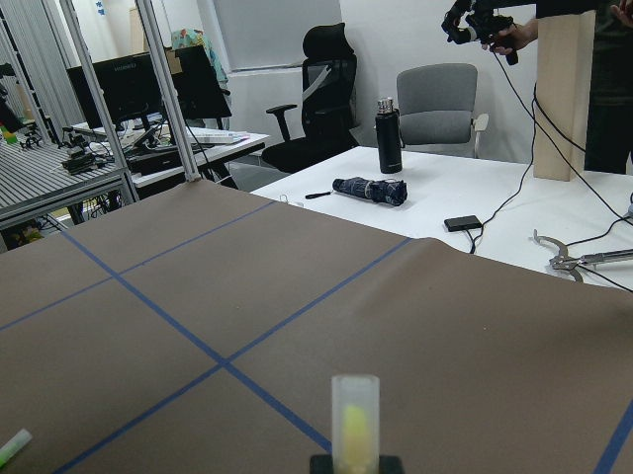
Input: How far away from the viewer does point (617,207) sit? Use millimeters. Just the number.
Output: 1002
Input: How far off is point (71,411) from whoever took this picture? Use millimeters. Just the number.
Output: 560
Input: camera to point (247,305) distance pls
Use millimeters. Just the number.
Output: 708
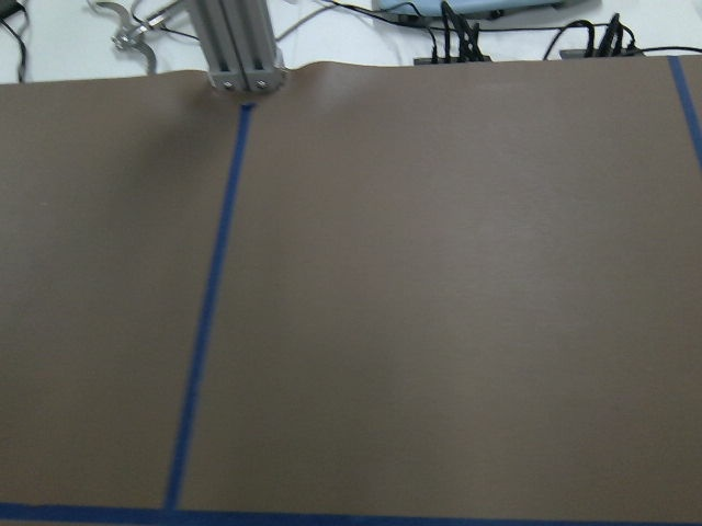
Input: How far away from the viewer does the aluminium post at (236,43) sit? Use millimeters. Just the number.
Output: 445
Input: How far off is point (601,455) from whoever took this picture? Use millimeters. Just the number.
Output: 328
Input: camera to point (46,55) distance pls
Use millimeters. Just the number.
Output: 701
